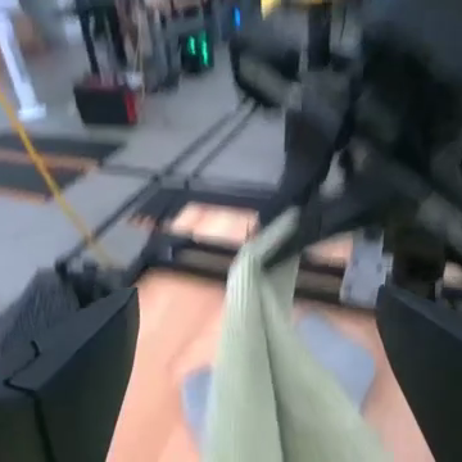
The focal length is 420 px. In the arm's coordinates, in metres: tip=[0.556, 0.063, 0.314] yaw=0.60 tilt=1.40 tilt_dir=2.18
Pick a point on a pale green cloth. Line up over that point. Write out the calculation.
Pale green cloth: at (284, 415)
Going straight down, the gripper lands at: (265, 442)
Offset right in the picture ≈ 0.008 m
Offset up in the picture ≈ 0.015 m
Picture right, in the arm's axes = (cos(yaw), sin(yaw)) = (cos(0.60), sin(0.60)) = (0.825, 0.565)
Picture up, in the arm's axes = (-sin(yaw), cos(yaw)) = (-0.565, 0.825)
Move = offset right × picture right + offset up × picture up = 0.008 × (0.825, 0.565) + 0.015 × (-0.565, 0.825) = (-0.002, 0.017) m
Target = tip + move = (0.556, 0.063) + (-0.002, 0.017) = (0.554, 0.080) m
Distance to move = √((-0.002)² + 0.017²) = 0.017 m
Lined up before moving (within 0.02 m)? 0.017 < 0.02, so yes
